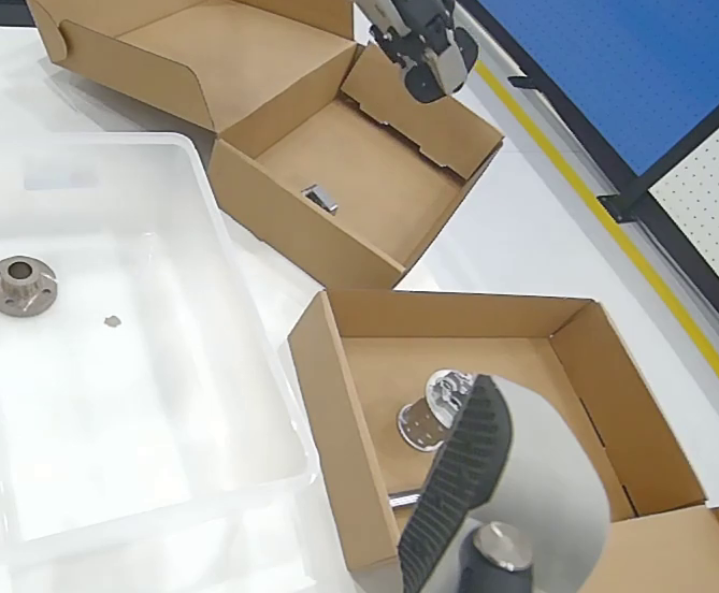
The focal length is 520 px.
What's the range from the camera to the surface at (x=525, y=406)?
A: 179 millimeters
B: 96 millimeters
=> B
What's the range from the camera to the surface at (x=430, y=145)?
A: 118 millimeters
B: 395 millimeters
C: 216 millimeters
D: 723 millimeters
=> D
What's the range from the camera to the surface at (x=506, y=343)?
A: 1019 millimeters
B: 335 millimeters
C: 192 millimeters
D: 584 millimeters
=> D
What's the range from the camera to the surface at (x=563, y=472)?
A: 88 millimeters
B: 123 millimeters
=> A
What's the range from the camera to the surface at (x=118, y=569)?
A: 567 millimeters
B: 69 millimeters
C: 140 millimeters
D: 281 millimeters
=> D
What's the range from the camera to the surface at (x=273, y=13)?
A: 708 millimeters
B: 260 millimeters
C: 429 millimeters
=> A
